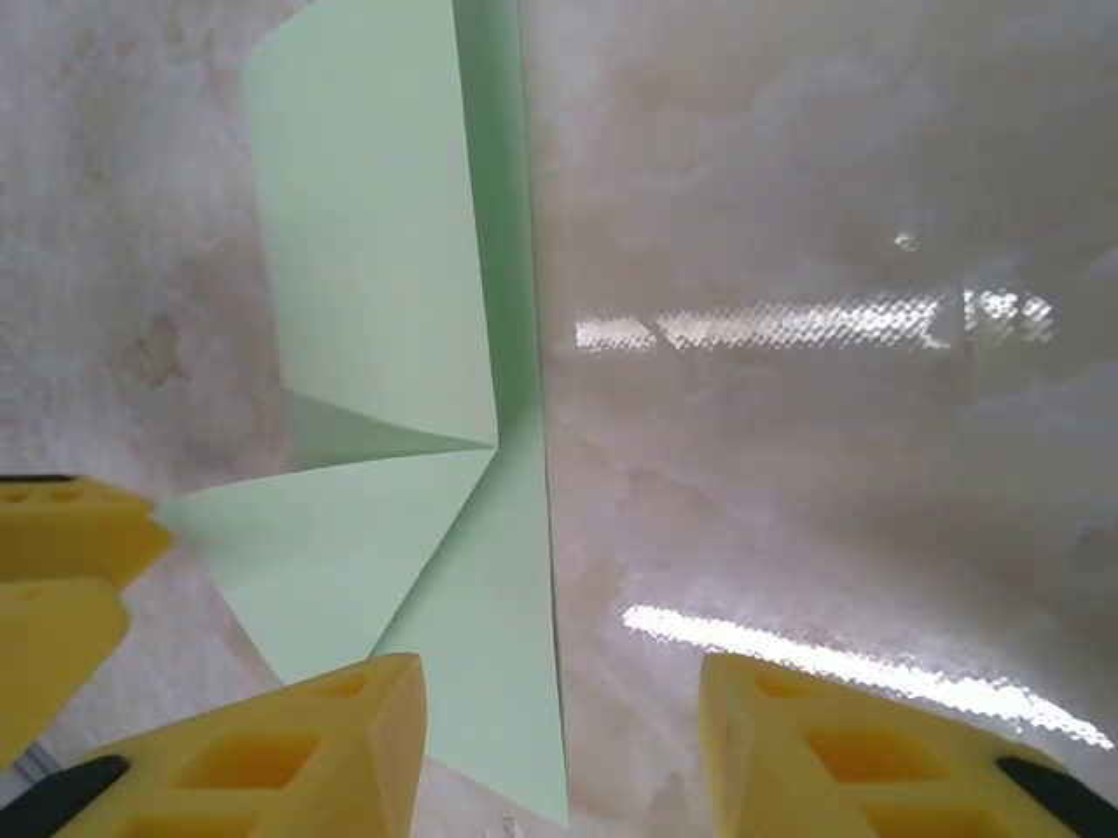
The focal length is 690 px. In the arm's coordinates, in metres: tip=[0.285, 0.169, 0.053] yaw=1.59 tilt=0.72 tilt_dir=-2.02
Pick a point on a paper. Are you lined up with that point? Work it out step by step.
Paper: pixel (406, 540)
Where the gripper would land if lowered straight down: (707, 588)
Offset right in the image ≈ -0.084 m
Offset up in the image ≈ -0.007 m, ignoring height (the point only appears above the landing spot because of the viewpoint)
Image right, in the arm's axes = (cos(yaw), sin(yaw)) = (cos(1.59), sin(1.59)) = (-0.019, 1.000)
Image up, in the arm's axes = (-sin(yaw), cos(yaw)) = (-1.000, -0.019)
Move = offset right × image right + offset up × image up = -0.084 × (-0.019, 1.000) + (-0.007) × (-1.000, -0.019) = (0.009, -0.084) m
Goal = tip + move = (0.285, 0.169) + (0.009, -0.084) = (0.294, 0.085) m
Distance to move = √(0.009² + (-0.084)²) = 0.084 m
Lined up (within 0.02 m)? 0.084 ≥ 0.02, so no
